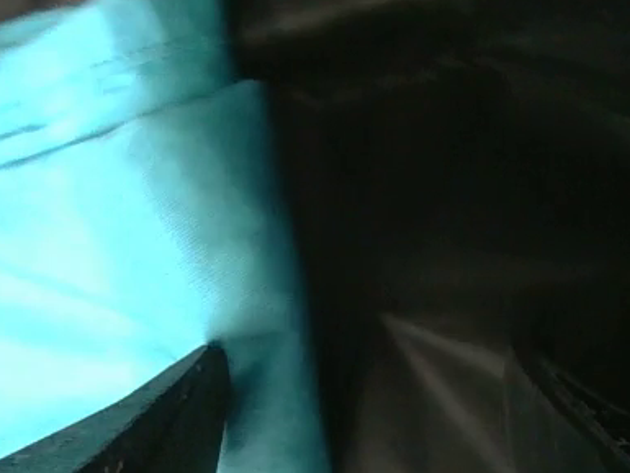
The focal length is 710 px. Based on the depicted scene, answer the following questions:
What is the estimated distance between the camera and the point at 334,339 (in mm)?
159

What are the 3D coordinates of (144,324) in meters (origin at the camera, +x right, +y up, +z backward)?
(-0.035, -0.018, -0.149)

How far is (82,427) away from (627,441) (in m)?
0.073

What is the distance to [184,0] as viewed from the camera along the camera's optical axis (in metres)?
0.135

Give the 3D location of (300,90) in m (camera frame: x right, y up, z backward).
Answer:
(-0.003, 0.032, -0.158)

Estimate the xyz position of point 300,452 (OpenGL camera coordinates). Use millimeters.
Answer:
(-3, -47, -152)

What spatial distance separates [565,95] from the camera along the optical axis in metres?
0.134

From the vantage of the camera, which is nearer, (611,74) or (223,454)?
(611,74)

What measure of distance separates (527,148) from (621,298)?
1.41 inches

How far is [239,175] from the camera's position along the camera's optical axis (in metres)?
0.137

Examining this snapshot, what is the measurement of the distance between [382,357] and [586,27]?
0.080m

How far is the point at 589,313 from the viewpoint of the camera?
13.8cm

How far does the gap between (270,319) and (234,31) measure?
60 millimetres

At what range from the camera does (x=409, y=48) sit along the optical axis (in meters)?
0.153

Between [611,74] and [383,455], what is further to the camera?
[383,455]

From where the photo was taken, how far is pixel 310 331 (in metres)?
0.154

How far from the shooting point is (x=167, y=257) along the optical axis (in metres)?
0.139

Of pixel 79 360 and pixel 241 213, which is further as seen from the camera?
pixel 79 360

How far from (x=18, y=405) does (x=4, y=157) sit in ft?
0.194

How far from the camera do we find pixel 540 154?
140 millimetres

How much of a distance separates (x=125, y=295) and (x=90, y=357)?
23 millimetres
